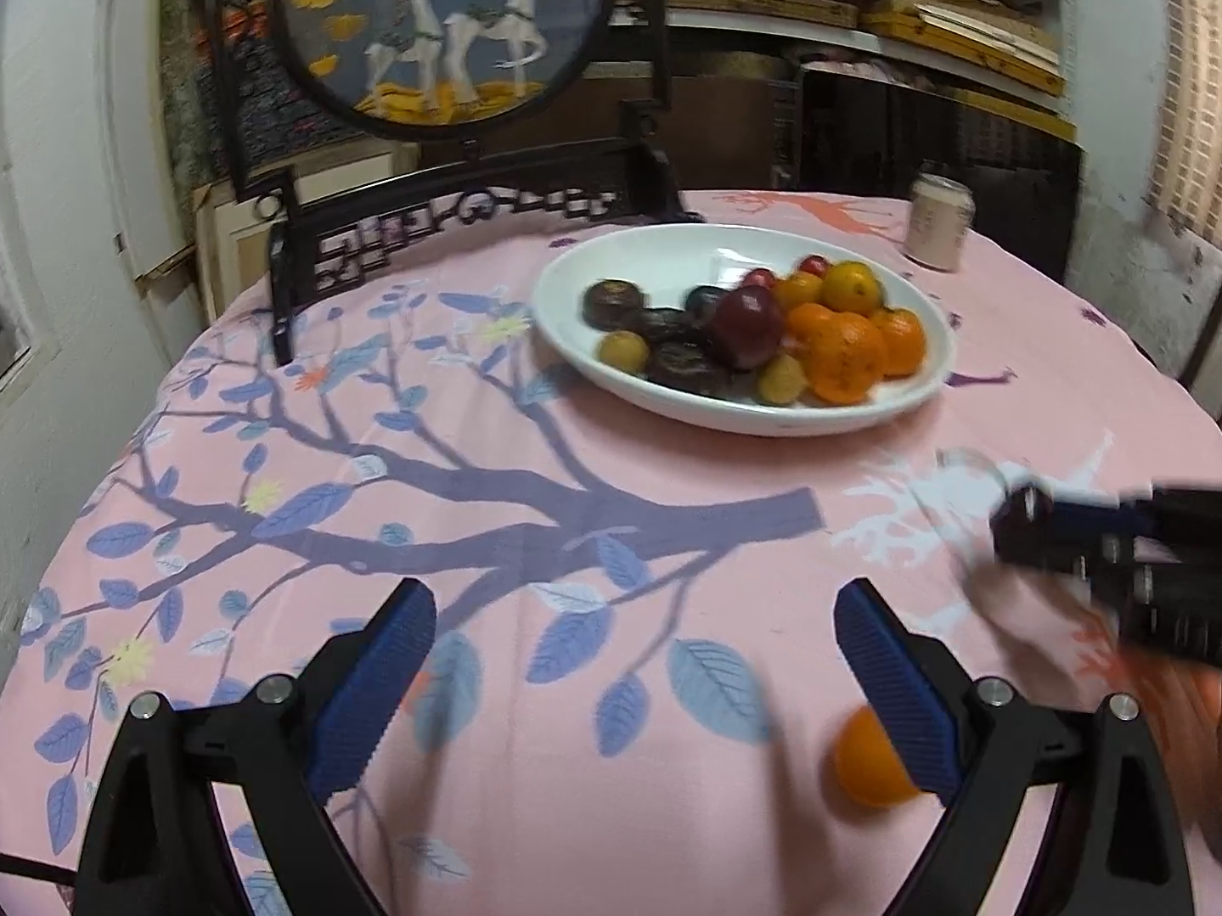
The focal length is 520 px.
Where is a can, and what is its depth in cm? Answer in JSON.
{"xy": [941, 205], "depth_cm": 40.1}
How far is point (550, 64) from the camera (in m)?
0.369
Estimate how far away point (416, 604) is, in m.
0.103
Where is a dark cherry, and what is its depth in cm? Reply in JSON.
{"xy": [748, 320], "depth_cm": 22.8}
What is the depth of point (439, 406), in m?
0.266
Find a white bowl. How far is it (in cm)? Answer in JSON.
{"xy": [667, 259], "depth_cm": 37.8}
